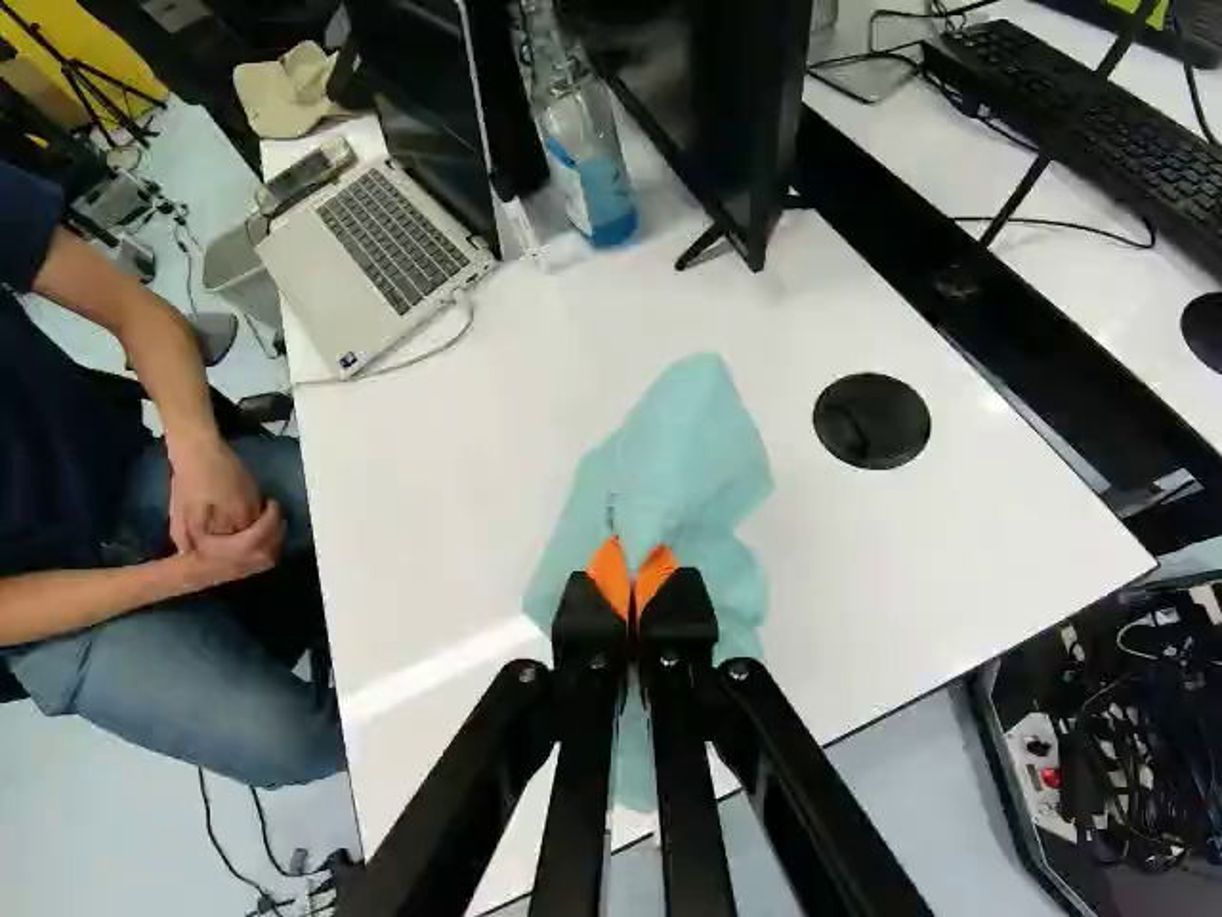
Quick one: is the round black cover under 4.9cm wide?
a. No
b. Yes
a
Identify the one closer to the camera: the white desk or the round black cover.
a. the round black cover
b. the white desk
a
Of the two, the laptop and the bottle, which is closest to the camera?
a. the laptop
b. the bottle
b
